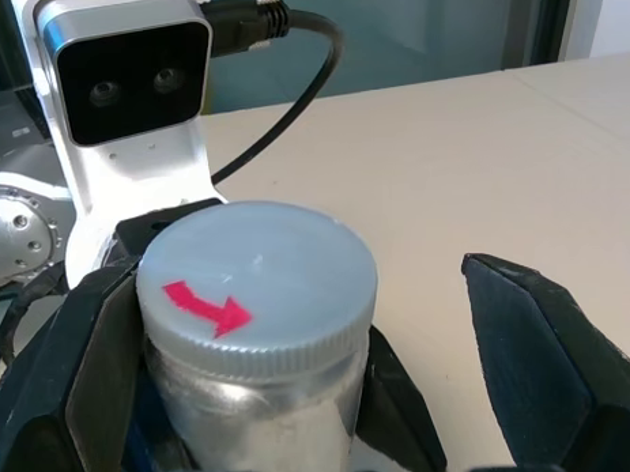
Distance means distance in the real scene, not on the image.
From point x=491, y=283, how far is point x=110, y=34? Roughly 0.113 m.
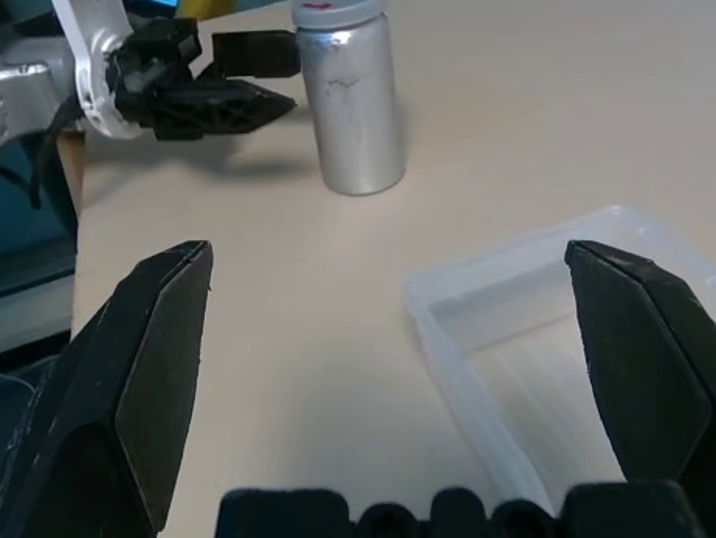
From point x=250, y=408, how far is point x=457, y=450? Roughly 0.089 m.
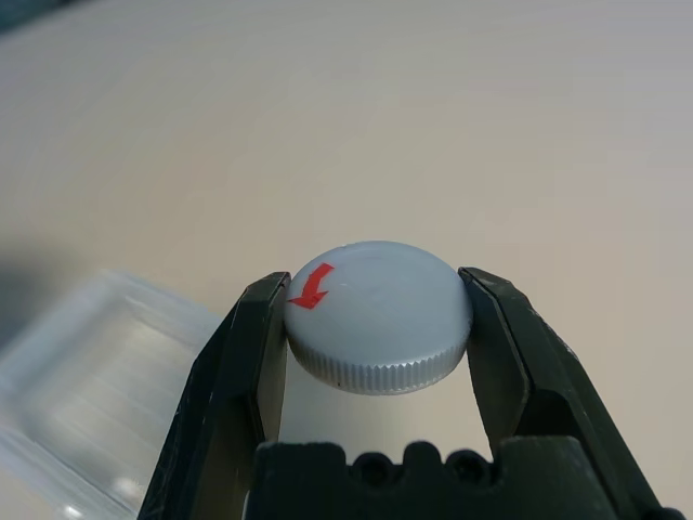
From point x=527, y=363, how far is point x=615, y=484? Roughly 0.025 m.
